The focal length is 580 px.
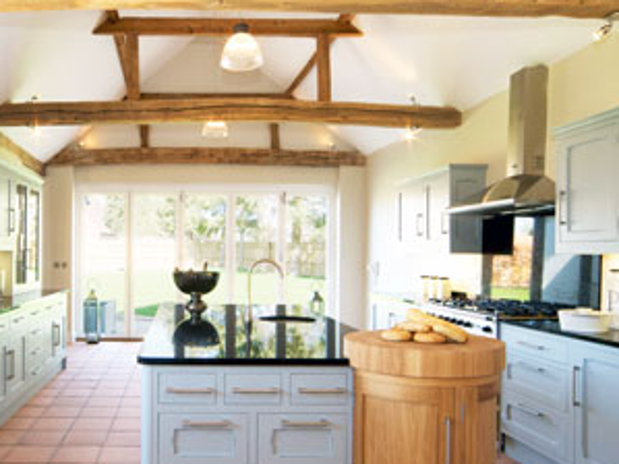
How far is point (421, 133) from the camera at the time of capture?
7.18 meters

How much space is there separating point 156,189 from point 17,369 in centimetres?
430

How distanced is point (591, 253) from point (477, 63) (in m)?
2.26

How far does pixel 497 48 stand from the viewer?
17.1 ft

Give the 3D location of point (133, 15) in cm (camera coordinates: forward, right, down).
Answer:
(580, -177, -213)

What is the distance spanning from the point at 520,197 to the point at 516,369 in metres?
1.17

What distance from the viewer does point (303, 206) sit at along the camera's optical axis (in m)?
8.65

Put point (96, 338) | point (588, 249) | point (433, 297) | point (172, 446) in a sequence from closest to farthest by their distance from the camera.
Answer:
point (172, 446) < point (588, 249) < point (433, 297) < point (96, 338)

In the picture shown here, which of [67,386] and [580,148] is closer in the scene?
[580,148]

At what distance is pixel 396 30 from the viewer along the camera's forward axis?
556cm

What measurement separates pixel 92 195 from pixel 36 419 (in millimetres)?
4462

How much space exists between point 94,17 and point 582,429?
4.80 meters

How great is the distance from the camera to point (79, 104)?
6.05 meters

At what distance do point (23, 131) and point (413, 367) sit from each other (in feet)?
19.6

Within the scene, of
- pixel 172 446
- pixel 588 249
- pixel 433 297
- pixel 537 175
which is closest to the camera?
pixel 172 446

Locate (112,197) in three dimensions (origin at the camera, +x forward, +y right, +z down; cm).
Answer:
(807, -284, -49)

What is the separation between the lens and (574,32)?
4.59 m

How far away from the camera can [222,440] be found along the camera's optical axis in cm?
215

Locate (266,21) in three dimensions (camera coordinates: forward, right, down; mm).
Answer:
(6016, -483, -2048)

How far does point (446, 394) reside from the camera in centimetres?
211

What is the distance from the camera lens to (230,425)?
7.06 feet

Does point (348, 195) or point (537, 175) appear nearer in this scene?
point (537, 175)
